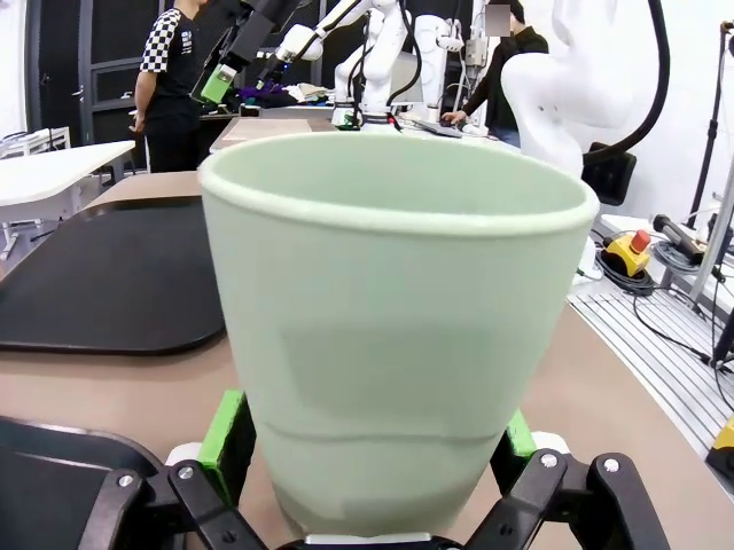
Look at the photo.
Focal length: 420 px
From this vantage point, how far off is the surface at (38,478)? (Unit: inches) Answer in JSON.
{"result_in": 6.0}

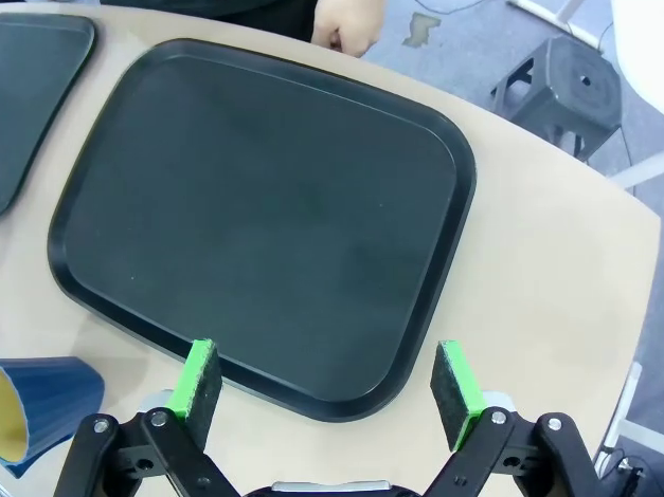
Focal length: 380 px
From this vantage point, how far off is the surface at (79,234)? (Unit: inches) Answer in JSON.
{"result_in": 12.0}

